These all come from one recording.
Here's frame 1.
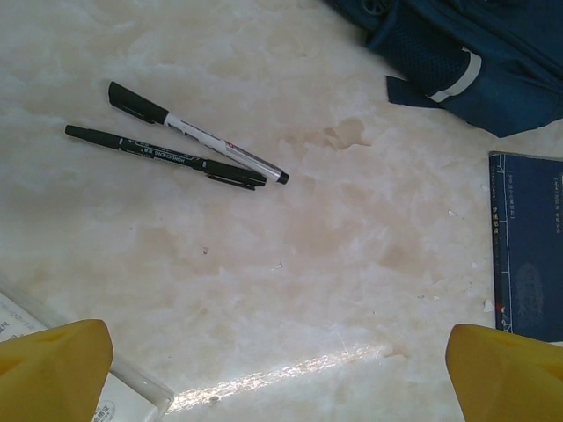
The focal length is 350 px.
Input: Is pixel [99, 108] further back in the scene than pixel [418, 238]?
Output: No.
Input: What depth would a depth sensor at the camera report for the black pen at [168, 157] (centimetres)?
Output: 24 centimeters.
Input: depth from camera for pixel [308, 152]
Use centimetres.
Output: 29 centimeters.
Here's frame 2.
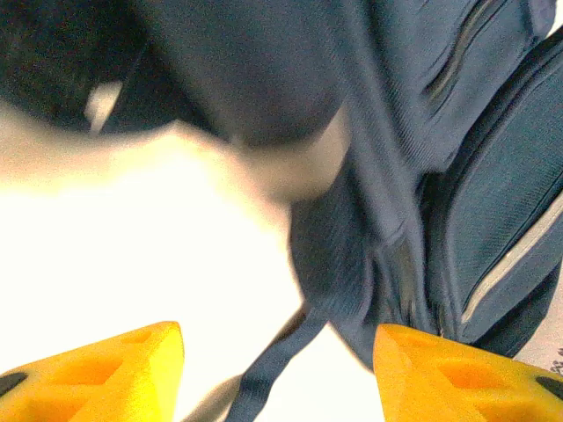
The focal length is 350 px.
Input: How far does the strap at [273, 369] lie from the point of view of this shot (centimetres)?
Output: 21 centimeters.
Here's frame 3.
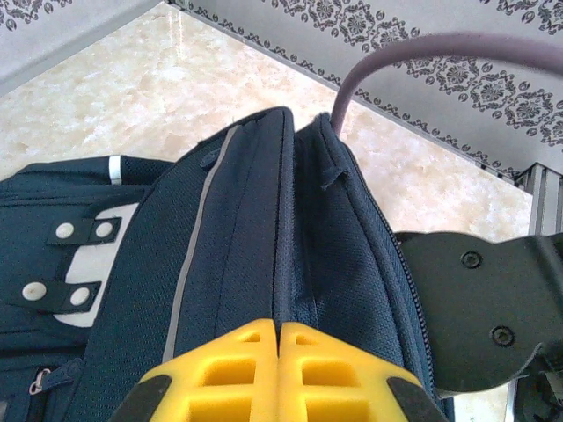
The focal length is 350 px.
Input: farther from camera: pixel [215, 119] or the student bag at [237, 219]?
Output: Pixel [215, 119].
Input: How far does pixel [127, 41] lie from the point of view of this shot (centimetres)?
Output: 54 centimeters.
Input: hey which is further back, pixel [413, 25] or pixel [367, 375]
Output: Pixel [413, 25].
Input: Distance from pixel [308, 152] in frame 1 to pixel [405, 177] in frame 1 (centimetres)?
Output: 10 centimeters.
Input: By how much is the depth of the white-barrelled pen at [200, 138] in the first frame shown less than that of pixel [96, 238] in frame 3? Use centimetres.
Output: 5 centimeters.
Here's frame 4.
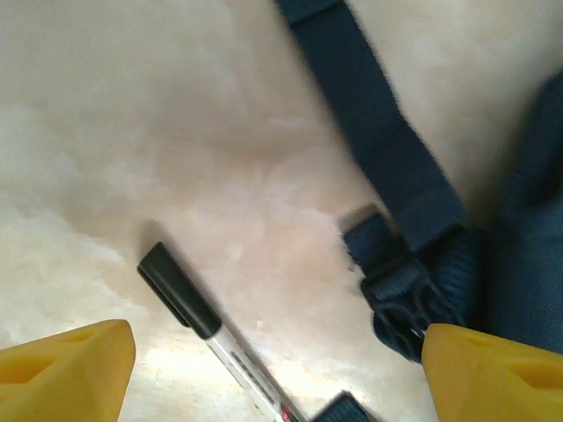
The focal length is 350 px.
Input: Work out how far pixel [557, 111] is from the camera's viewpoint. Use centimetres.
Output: 14 centimeters.
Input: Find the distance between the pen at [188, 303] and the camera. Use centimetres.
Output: 13 centimeters.
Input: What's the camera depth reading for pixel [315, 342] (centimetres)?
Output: 16 centimeters.
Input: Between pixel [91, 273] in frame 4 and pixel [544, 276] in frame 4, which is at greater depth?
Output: Pixel [91, 273] in frame 4.
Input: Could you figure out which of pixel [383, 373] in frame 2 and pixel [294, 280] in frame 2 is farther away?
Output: Pixel [294, 280] in frame 2.
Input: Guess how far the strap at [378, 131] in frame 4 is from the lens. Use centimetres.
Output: 13 centimeters.
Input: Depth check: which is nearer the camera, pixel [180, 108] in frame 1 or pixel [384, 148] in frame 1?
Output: Pixel [180, 108] in frame 1.
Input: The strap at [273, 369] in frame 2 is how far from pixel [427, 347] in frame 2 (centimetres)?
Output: 16 centimeters.
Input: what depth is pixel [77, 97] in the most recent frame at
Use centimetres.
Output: 12 centimeters.
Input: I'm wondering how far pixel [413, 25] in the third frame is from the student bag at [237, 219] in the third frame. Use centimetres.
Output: 53 centimeters.
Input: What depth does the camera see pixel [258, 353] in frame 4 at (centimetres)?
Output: 15 centimeters.
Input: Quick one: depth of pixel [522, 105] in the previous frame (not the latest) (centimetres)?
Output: 52 centimeters.
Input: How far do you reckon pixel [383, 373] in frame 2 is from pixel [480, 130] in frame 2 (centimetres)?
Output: 15 centimeters.
